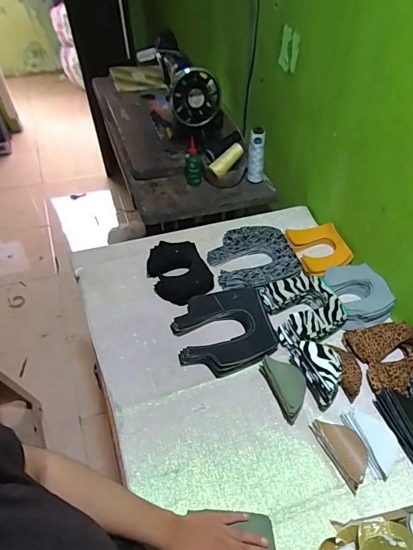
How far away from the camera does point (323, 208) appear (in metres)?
1.026

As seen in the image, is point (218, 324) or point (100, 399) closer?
point (218, 324)

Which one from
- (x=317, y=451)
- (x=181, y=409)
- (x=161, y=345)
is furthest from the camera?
(x=161, y=345)

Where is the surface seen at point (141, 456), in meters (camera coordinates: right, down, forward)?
(-0.104, 0.298, 0.583)

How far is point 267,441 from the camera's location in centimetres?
59.3

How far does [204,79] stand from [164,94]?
0.399 metres

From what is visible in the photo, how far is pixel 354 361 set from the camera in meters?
0.687

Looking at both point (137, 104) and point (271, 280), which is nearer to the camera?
point (271, 280)

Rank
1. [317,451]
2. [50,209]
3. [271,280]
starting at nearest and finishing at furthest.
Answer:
[317,451], [271,280], [50,209]

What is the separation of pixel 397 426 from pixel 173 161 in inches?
36.27

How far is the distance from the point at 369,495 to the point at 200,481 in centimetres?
27.0

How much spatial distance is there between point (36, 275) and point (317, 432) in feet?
5.396

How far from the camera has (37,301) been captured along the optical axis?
1.755 meters

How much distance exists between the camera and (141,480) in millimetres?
554

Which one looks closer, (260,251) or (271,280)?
(271,280)

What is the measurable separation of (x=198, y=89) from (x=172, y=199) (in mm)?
283

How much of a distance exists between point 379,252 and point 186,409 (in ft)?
1.706

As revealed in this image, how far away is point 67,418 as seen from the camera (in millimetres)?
1393

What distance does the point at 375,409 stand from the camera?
0.626m

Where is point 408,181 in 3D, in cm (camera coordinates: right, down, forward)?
(36.2, -15.8, 69.4)

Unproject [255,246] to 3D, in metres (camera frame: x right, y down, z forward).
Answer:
(0.122, -0.056, 0.926)

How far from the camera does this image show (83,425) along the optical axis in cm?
138.0

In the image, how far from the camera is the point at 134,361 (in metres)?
0.715
